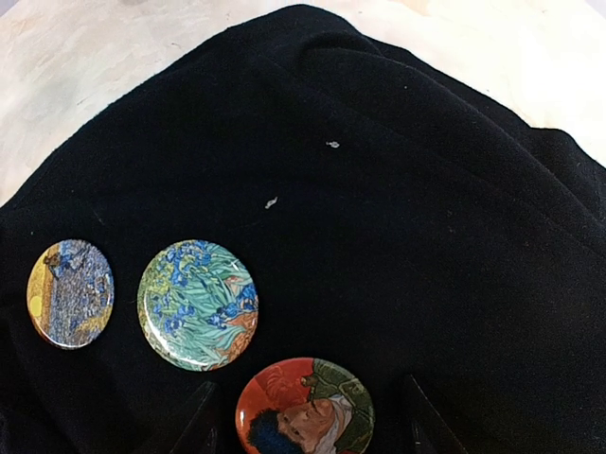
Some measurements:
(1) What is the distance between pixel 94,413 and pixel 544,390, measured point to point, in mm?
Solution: 161 mm
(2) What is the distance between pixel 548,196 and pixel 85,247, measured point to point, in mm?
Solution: 179 mm
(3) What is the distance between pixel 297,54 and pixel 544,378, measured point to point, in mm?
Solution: 151 mm
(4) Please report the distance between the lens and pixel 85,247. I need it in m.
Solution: 0.106 m
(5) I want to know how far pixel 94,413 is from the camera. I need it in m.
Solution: 0.086 m
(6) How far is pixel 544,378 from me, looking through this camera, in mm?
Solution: 82 mm
